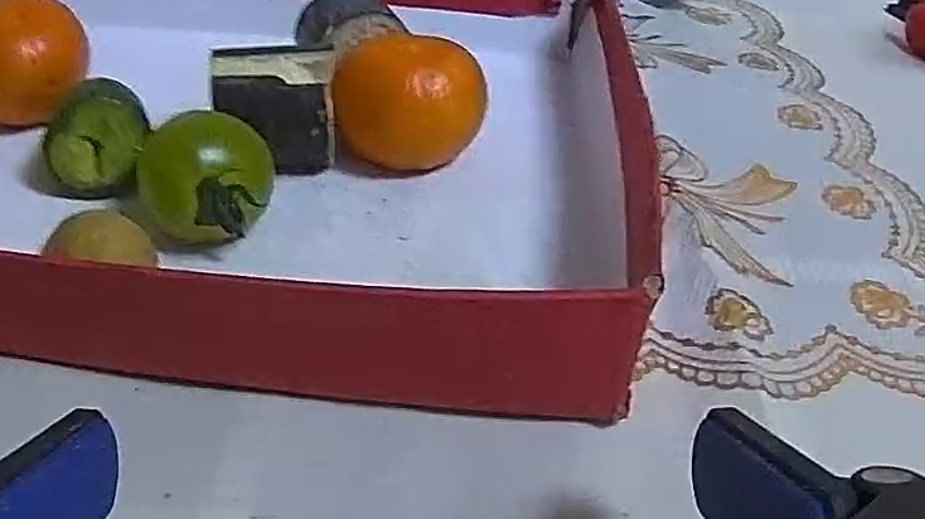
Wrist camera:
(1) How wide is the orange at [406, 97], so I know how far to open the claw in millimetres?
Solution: ~44 mm.
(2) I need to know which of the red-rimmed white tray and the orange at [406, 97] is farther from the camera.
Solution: The orange.
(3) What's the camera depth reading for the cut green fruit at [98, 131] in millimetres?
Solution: ~244 mm.
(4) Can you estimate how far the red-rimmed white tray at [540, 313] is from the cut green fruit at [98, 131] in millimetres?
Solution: ~134 mm.
